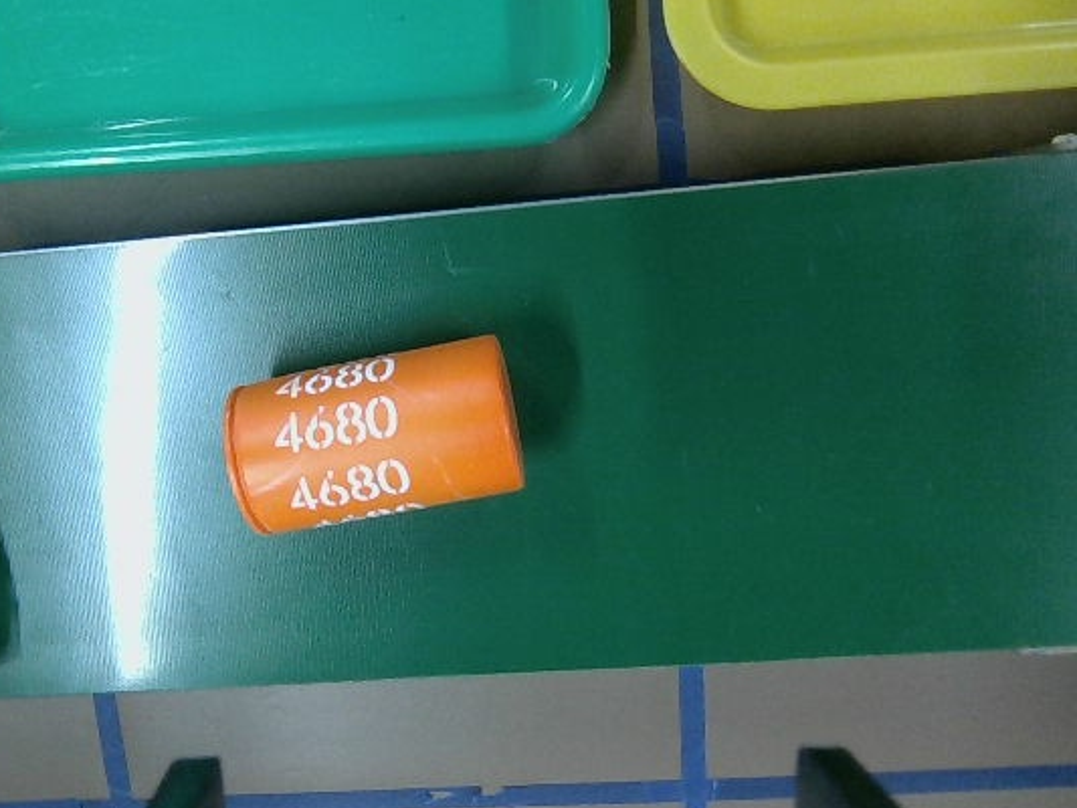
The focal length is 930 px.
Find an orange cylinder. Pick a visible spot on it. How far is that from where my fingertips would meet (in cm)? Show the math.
Where the fingertips would meet: at (505, 779), depth ≈ 16.0 cm
Orange cylinder: at (397, 433), depth ≈ 25.4 cm
Ahead = object depth − fingertip depth = 25.4 − 16.0 = 9.4 cm
Right of the fingertips ≈ -2.3 cm
Down from the fingertips ≈ -5.9 cm
Distance = √(ahead² + right² + down²) = √(9.4² + (-2.3)² + (-5.9)²) = 11.3 cm
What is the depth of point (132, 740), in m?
0.40
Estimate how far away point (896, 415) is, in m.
0.28
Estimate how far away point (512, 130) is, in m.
0.32
